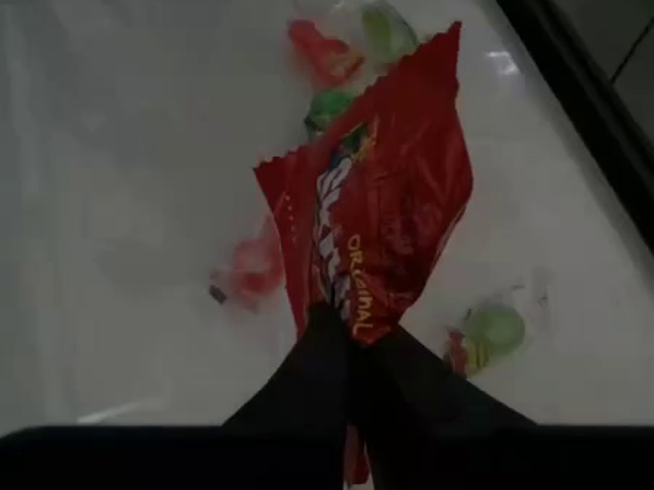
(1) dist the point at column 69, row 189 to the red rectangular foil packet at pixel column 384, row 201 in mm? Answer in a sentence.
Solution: My estimate is 186 mm.
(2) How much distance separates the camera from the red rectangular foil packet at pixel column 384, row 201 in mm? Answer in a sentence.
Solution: I'd say 94 mm.
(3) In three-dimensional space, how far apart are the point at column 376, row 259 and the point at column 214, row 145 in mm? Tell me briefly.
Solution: 172 mm
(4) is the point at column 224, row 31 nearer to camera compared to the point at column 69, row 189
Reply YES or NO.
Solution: NO
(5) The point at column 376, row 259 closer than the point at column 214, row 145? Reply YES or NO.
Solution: YES
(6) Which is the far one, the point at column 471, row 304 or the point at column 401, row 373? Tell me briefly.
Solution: The point at column 471, row 304, I'd say.
